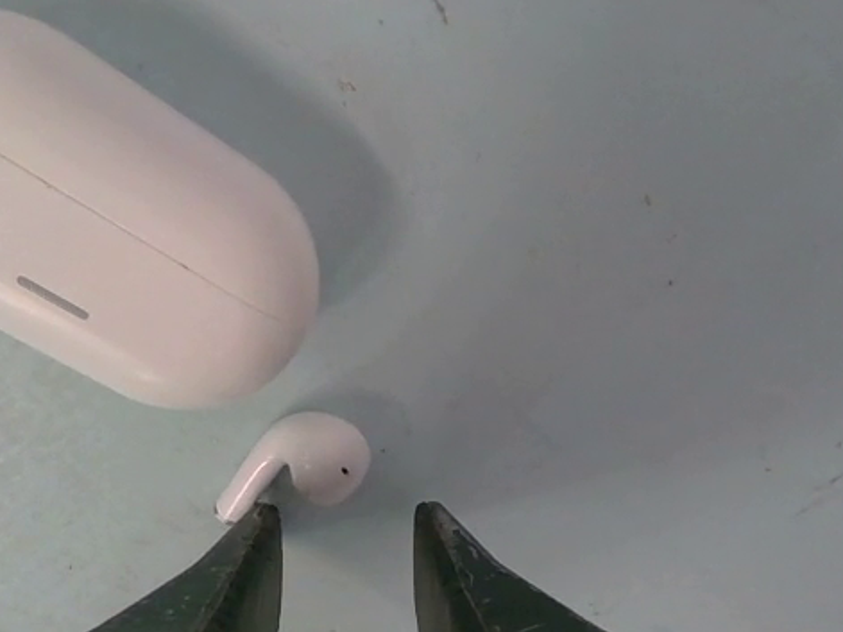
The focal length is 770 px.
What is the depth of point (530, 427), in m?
0.15
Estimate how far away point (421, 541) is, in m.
0.12
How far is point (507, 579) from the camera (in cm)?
10.1
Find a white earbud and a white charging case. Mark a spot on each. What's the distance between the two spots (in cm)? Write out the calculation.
White earbud: at (310, 446), depth ≈ 14.4 cm
White charging case: at (52, 201), depth ≈ 9.7 cm
Gap in the image plane ≈ 4.5 cm
Depth gap = 14.4 - 9.7 = 4.7 cm
Distance = sqrt(gap in the image plane^2 + depth gap^2) = sqrt(4.5^2 + 4.7^2) = 6.5 cm
